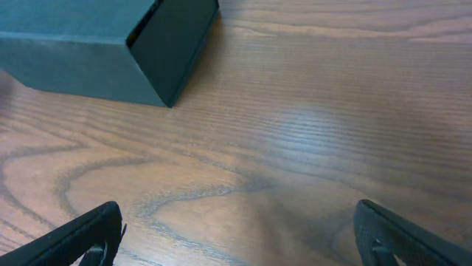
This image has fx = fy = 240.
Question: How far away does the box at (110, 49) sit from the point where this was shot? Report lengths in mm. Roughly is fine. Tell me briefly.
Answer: 185 millimeters from the camera.

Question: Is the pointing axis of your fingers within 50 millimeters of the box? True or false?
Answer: False

